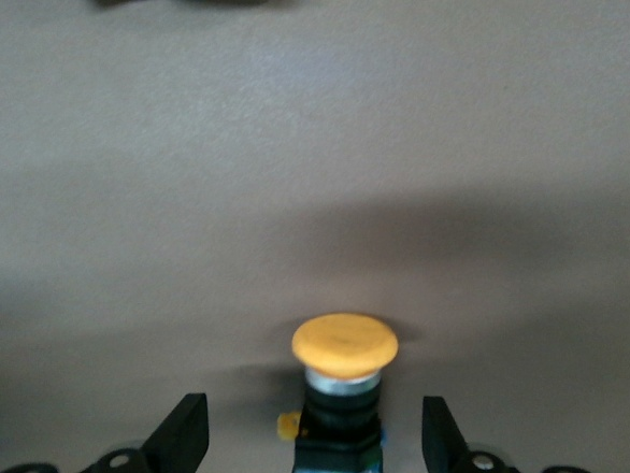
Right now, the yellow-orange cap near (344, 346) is 3.4cm from the gripper tips.
